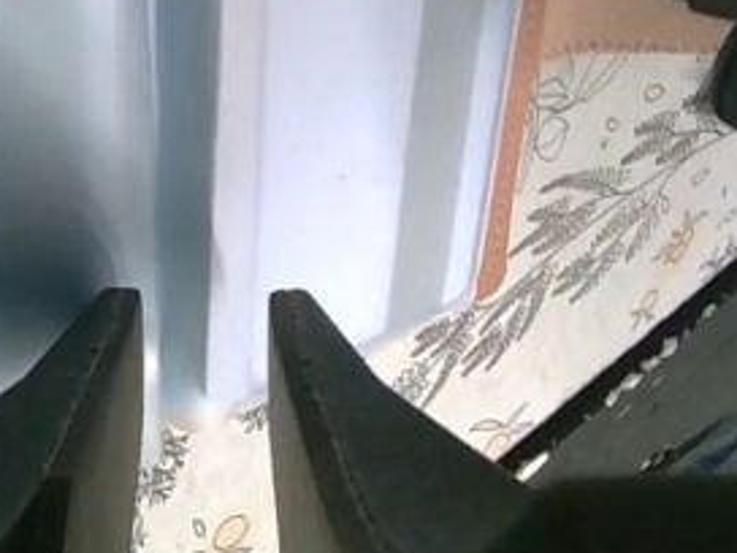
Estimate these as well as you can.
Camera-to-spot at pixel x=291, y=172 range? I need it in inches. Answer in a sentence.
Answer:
The spot at pixel x=291, y=172 appears at a camera distance of 6.5 inches.
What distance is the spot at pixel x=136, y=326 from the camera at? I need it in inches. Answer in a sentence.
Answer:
The image puts the spot at pixel x=136, y=326 at a depth of 5.7 inches.
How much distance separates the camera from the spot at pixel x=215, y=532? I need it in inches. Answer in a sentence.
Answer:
The camera sees the spot at pixel x=215, y=532 at a depth of 8.0 inches.
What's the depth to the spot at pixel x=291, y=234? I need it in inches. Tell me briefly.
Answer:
The spot at pixel x=291, y=234 sits 6.7 inches from the camera.
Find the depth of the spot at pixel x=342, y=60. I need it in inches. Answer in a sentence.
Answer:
From the lens, the spot at pixel x=342, y=60 is about 6.4 inches away.
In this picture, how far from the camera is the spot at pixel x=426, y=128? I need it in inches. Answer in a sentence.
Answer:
The image puts the spot at pixel x=426, y=128 at a depth of 7.1 inches.
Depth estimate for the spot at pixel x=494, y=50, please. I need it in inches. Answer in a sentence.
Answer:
The distance from the camera to the spot at pixel x=494, y=50 is 7.2 inches.
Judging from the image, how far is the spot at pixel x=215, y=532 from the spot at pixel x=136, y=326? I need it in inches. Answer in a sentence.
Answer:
A straight line from the spot at pixel x=215, y=532 to the spot at pixel x=136, y=326 would be 2.7 inches long.
